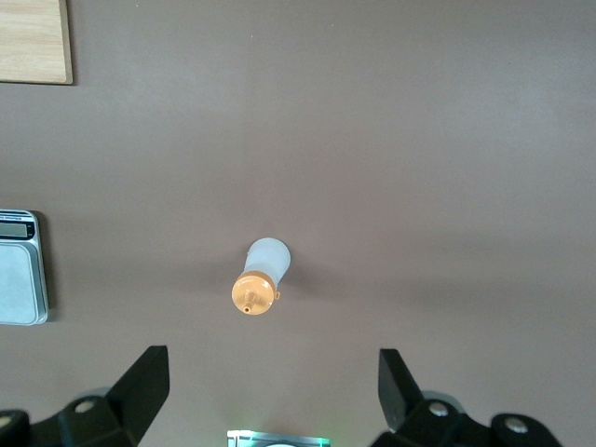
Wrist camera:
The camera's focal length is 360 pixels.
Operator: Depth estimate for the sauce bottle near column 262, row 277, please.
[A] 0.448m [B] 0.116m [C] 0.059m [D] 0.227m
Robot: [A] 0.448m
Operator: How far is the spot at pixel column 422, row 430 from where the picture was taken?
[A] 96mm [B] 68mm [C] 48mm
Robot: [A] 96mm
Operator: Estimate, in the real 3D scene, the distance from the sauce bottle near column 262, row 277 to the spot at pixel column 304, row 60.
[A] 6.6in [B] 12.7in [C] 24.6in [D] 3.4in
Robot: [B] 12.7in
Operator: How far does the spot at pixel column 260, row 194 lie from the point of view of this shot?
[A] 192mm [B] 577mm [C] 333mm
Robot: [B] 577mm
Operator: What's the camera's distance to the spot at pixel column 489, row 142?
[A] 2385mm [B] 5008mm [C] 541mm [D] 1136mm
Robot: [C] 541mm
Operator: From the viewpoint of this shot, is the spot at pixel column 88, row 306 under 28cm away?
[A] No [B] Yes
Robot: [A] No
